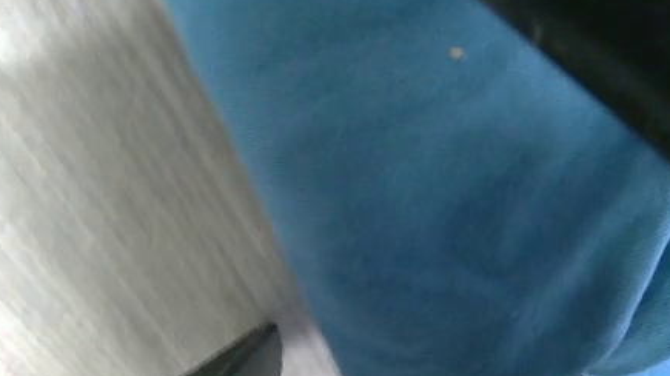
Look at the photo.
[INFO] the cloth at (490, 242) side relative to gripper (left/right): Right.
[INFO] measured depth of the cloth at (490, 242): 10cm.
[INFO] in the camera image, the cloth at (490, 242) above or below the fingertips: Above.
